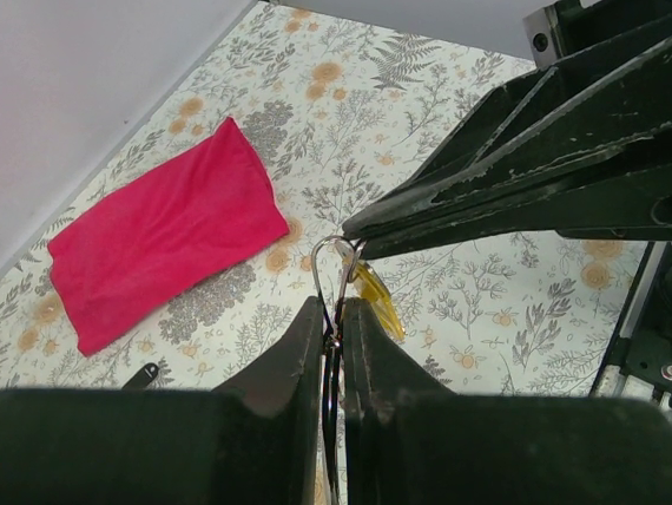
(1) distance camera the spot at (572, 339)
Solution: Approx. 439 millimetres.
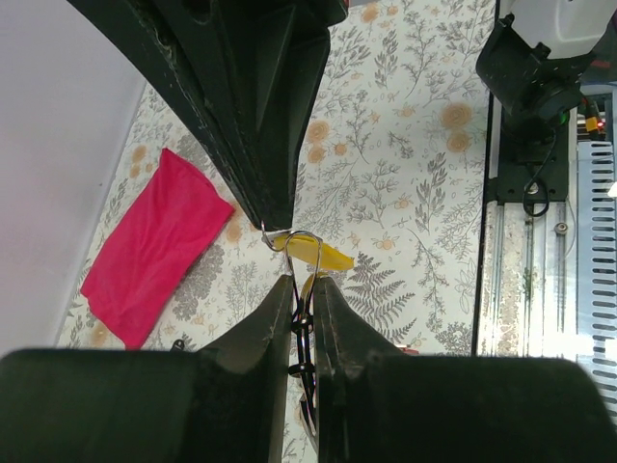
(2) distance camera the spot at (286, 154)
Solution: Approx. 144 millimetres.
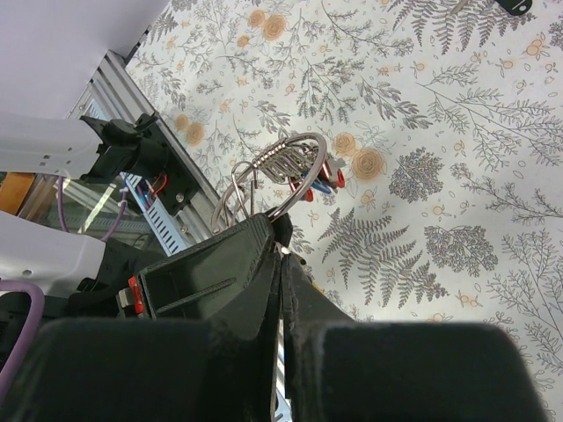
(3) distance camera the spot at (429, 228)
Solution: Approx. 375 millimetres.
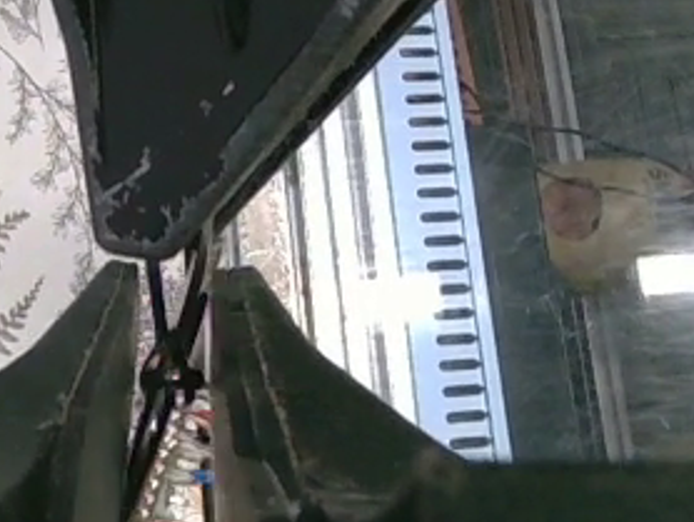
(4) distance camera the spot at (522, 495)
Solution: Approx. 37 millimetres.
